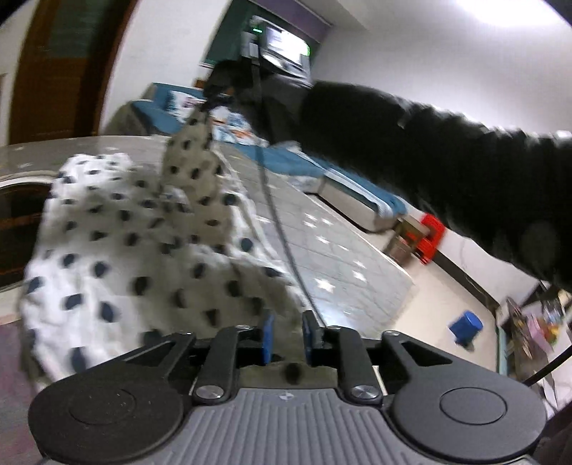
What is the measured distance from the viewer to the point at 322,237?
48.2 cm

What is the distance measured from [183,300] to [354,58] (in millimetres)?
3862

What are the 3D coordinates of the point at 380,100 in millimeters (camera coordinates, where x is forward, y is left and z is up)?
(228, -94, 153)

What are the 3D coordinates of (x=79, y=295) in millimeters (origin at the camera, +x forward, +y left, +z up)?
(183, 189, -40)

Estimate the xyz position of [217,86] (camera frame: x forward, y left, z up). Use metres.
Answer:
(0.302, 0.095, 0.224)

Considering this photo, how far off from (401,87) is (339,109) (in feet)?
10.643

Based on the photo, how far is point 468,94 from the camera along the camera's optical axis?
2063mm

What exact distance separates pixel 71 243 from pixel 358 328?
35.9cm

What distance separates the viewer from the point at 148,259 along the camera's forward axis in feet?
0.833

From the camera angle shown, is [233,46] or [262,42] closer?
[262,42]

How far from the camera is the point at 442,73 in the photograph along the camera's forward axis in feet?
7.182

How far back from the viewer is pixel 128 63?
1405 mm

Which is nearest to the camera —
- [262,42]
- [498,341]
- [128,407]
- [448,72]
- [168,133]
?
[128,407]

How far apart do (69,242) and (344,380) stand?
311 millimetres

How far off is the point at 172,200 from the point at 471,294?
3.091 metres

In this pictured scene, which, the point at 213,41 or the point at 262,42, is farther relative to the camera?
the point at 213,41

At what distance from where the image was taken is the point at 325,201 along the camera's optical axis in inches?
110.37

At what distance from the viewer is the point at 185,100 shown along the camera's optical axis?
70.97 inches

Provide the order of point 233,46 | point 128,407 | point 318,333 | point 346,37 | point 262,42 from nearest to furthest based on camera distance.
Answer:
point 128,407 → point 318,333 → point 262,42 → point 233,46 → point 346,37

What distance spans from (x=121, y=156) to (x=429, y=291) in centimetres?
238.7

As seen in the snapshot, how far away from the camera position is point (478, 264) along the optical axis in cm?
232.6

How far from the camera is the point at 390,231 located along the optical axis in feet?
9.374

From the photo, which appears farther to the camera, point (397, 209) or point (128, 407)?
point (397, 209)
